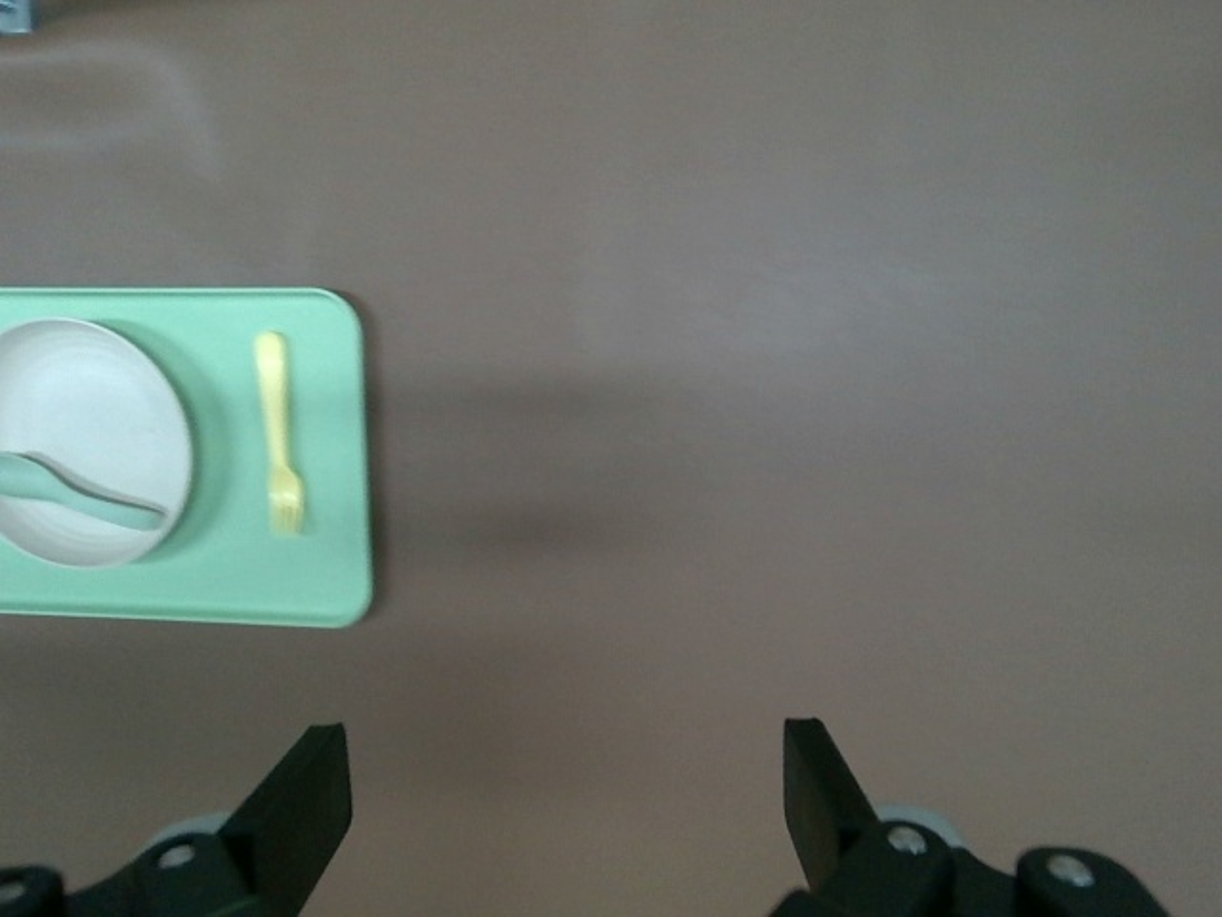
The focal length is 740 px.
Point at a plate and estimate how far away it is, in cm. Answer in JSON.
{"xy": [96, 411], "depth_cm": 58.9}
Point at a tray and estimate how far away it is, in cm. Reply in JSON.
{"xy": [289, 593], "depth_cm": 59.8}
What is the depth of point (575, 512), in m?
0.567
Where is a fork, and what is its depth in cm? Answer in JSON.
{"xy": [281, 430], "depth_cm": 57.5}
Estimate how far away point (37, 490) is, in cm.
59.0
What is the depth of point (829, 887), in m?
0.091
